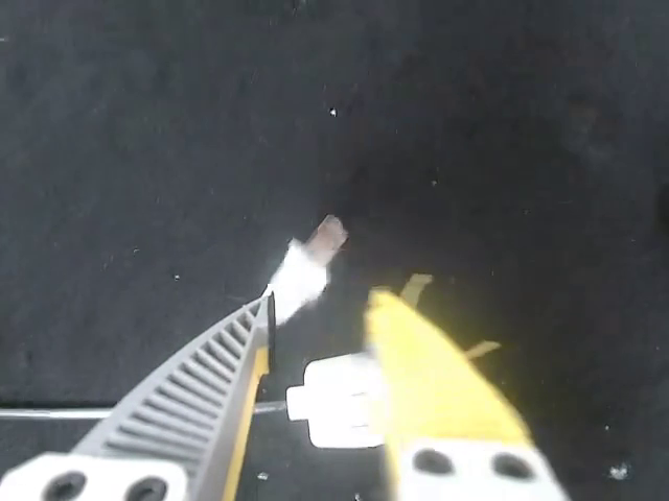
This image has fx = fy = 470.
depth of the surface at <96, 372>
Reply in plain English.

7.0 inches, roughly.

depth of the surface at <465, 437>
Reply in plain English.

3.2 inches, roughly.

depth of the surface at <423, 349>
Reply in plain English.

4.2 inches, roughly.

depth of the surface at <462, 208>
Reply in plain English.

7.0 inches, roughly.

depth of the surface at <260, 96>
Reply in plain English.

6.8 inches, roughly.

